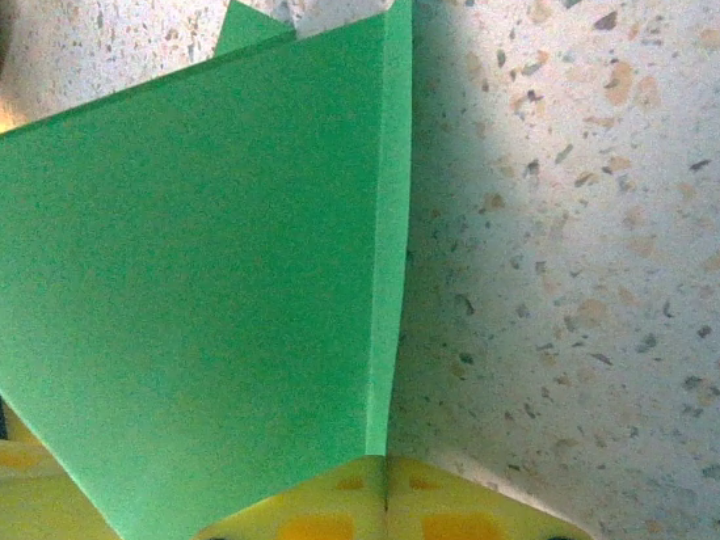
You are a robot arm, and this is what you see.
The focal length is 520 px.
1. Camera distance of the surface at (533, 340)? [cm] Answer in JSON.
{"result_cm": 8.7}
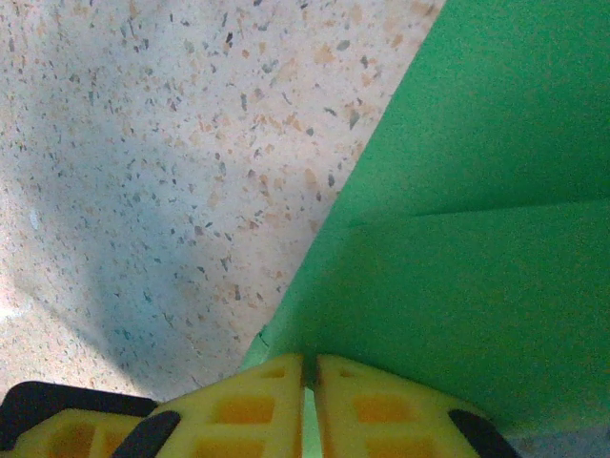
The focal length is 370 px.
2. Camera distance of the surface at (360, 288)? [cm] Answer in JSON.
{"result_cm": 7.6}
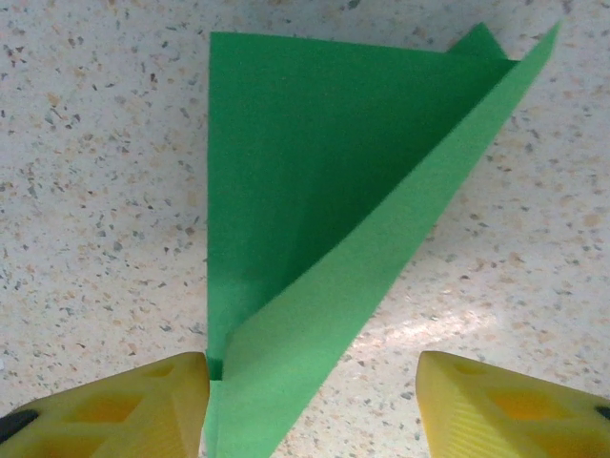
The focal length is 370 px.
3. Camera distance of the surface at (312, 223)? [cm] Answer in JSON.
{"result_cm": 11.5}
